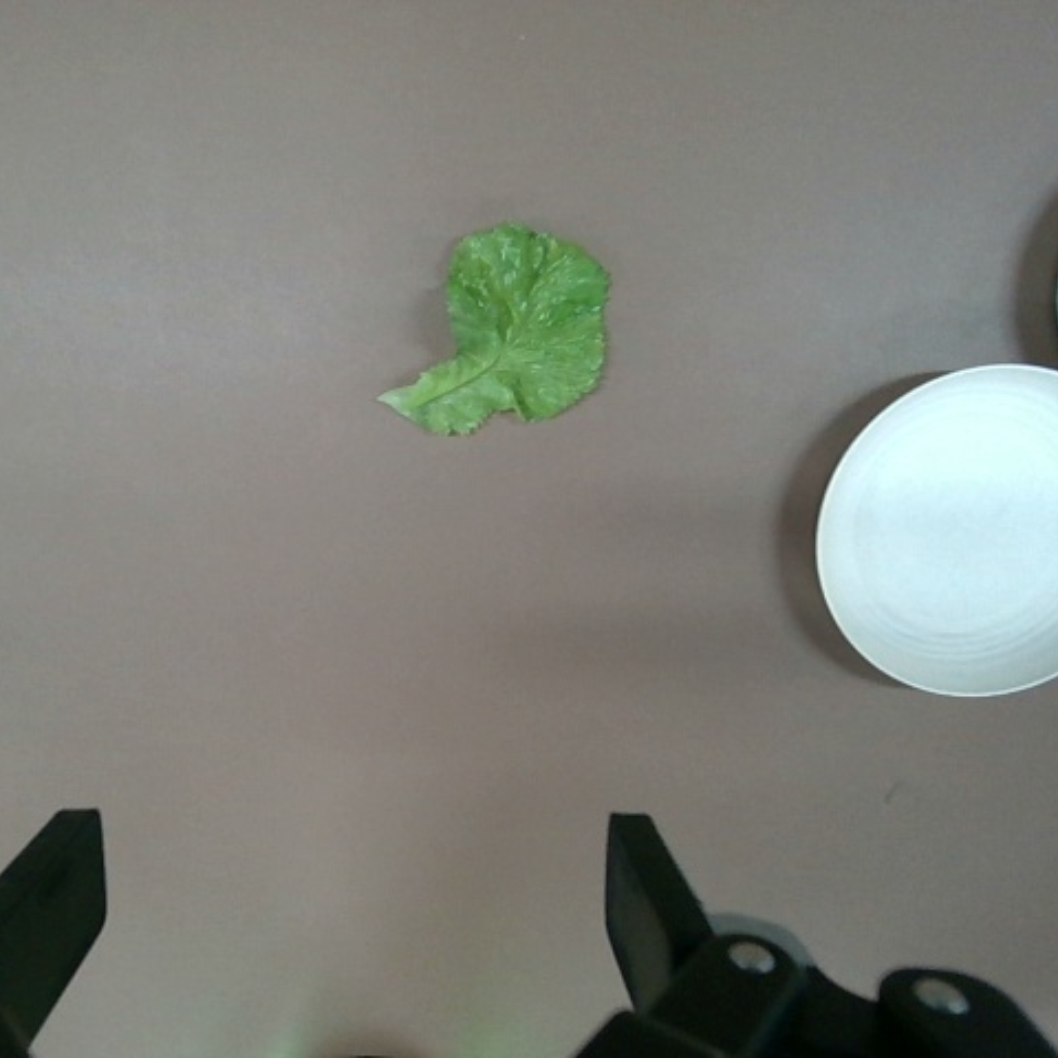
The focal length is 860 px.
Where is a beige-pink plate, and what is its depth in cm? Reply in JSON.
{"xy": [973, 530], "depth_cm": 58.5}
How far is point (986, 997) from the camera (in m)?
0.095
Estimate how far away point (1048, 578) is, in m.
0.587
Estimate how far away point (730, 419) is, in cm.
58.9
